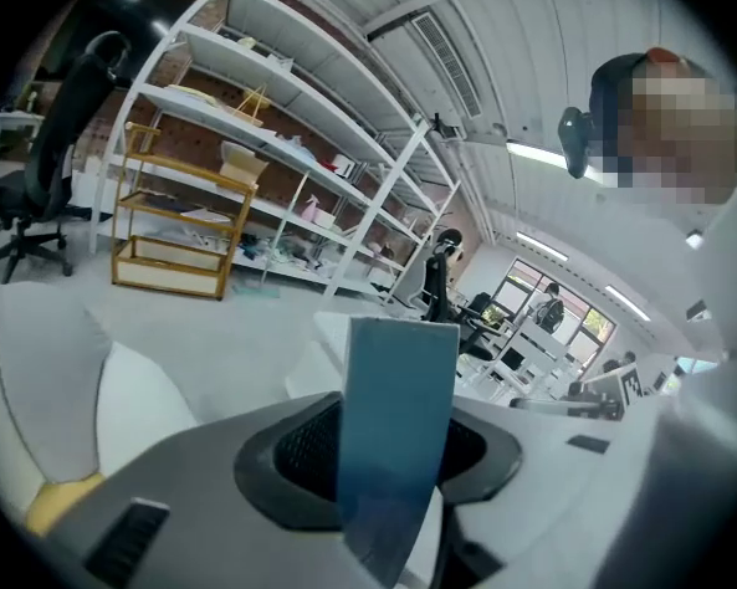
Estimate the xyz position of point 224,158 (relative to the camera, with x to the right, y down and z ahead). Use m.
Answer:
(-0.831, -0.784, 0.790)

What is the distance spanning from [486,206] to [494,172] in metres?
1.02

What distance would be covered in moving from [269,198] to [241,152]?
81.5 cm

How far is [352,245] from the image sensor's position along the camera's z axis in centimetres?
170.1

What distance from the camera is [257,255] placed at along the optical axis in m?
1.32

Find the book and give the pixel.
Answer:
(394, 434)

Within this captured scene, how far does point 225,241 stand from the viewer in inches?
46.76

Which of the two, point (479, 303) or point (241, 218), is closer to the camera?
point (241, 218)

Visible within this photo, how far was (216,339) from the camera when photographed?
2.432 feet

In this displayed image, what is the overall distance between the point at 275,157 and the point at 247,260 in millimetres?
989

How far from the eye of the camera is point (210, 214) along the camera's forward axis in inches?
30.89

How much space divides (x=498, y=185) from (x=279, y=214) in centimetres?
360.6

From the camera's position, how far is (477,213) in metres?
3.54

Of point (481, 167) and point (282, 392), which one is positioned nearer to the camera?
point (282, 392)

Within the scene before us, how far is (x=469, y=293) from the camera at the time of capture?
486.0 cm

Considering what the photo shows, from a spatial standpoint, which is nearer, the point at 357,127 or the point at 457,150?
the point at 357,127

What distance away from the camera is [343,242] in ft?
5.38

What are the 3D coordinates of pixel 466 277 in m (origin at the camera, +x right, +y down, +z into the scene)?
(2.786, -0.481, 4.965)
